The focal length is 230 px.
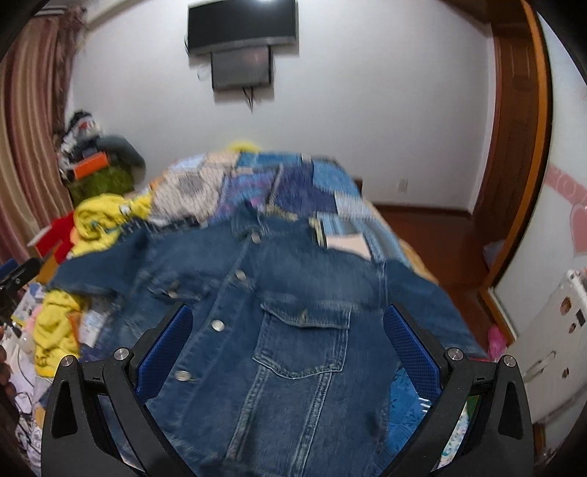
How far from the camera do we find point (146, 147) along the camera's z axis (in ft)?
4.787

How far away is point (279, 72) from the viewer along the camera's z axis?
3.916 feet

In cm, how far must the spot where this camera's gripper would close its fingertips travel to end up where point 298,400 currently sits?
13.6

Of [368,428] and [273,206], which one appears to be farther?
[273,206]

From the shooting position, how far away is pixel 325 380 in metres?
0.212

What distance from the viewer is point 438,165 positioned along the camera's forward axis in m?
1.531

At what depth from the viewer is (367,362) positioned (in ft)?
0.785

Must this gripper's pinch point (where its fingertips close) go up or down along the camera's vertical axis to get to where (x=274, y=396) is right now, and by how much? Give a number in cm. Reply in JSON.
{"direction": "down", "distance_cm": 11.9}

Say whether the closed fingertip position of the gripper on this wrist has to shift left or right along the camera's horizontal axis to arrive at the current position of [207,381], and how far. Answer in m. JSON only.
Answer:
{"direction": "left", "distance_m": 0.085}

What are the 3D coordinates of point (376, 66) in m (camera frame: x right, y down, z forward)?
(0.627, -1.221, 1.120)

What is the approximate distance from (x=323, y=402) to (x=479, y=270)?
164.0 centimetres

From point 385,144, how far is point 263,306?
161.8 centimetres

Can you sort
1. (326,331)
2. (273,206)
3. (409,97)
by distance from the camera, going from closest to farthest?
(326,331) < (273,206) < (409,97)

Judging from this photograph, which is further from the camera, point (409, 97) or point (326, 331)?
point (409, 97)

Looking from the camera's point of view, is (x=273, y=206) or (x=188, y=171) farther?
(x=188, y=171)

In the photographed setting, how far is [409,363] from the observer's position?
0.247 ft

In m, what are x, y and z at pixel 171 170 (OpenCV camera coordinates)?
(-0.427, -0.267, 0.735)

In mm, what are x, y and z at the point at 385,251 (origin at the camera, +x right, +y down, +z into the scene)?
(218, 19, 466)

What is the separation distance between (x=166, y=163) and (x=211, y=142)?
16.82 inches

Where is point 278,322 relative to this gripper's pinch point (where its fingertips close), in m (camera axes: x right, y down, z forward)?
(-0.012, 0.078, 0.182)

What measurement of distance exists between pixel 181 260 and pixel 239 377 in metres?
0.283

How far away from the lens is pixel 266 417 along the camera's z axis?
0.551 ft

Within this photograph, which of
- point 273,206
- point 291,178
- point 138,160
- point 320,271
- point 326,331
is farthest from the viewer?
point 138,160

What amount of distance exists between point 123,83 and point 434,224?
112.70 inches

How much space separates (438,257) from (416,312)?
129.6cm

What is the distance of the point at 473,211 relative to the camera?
5.420 ft

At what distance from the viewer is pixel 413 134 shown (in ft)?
4.601
